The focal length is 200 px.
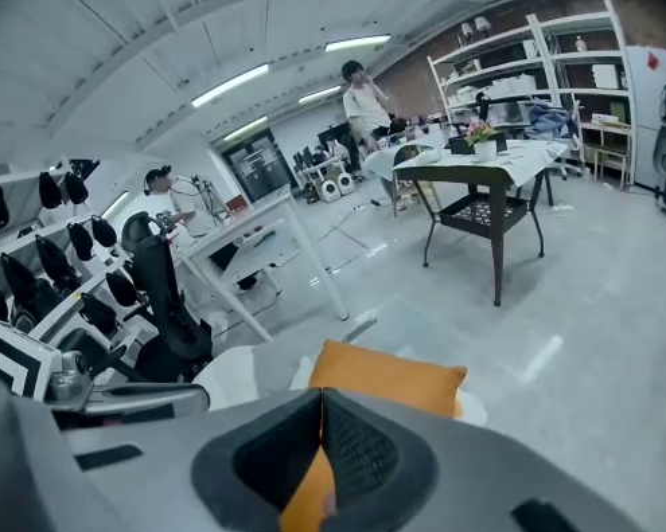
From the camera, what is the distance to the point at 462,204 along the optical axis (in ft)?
3.667

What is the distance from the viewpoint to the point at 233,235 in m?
0.855

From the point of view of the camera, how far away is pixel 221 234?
2.691 feet

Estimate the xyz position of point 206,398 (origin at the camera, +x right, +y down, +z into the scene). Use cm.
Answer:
(-11.1, 11.3, 13.6)

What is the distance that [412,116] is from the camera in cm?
431.9

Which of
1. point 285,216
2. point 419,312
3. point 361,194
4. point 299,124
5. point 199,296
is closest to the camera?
point 419,312

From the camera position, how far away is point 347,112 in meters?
1.896

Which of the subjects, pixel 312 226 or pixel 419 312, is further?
pixel 312 226

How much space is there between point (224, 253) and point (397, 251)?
5.580 feet

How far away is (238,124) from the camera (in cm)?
456.4

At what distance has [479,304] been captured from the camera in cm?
90.7

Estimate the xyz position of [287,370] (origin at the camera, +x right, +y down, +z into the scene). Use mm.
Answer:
(-181, 412, 729)

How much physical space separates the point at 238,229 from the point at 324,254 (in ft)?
4.312

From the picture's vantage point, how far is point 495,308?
33.30 inches

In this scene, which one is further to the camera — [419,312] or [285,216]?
[285,216]

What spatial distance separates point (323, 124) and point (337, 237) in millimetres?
4793

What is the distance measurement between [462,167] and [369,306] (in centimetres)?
88.1

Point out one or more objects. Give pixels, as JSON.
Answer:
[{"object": "orange pillow", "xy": [389, 383]}]
